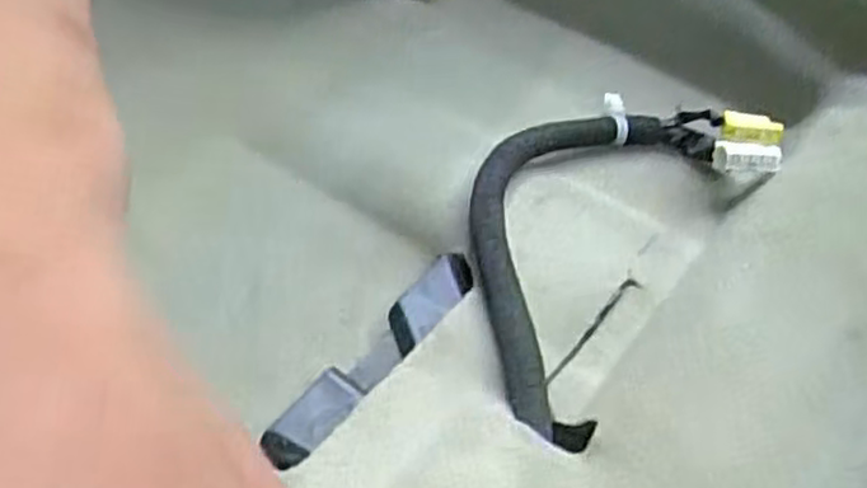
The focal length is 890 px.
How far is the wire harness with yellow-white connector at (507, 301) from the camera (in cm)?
51.7
